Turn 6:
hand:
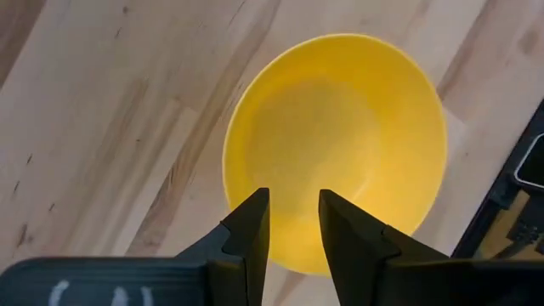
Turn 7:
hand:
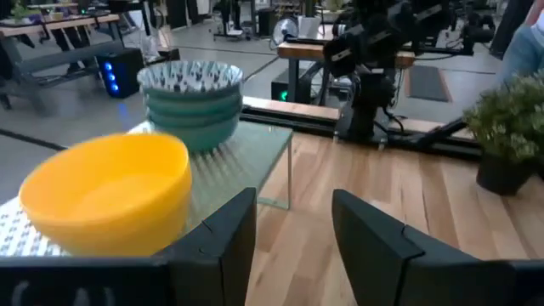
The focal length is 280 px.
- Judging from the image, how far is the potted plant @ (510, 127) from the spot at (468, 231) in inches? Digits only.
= 7.3
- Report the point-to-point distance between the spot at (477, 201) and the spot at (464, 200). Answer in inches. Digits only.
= 0.9
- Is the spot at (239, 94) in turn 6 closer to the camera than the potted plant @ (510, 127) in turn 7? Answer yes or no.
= yes
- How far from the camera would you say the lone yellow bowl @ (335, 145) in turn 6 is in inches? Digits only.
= 6.9
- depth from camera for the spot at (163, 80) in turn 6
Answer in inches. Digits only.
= 6.0
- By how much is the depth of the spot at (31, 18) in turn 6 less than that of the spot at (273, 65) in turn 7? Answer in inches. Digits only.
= 148.6
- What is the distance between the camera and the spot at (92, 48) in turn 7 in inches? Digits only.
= 116.8
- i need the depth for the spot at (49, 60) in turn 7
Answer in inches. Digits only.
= 105.2
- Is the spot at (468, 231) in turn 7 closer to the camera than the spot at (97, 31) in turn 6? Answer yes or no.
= no
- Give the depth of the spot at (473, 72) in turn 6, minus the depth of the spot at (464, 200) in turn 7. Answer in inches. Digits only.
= -12.3
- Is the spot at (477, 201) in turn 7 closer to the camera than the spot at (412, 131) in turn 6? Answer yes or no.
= no
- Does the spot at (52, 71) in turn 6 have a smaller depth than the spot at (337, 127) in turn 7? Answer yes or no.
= yes
